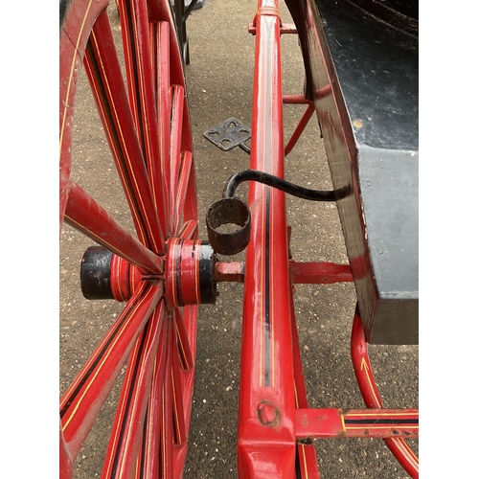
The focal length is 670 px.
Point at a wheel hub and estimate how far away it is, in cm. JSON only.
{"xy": [174, 277], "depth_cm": 111.6}
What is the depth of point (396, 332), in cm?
76.9
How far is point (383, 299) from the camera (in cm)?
73.1
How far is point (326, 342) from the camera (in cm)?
156.2
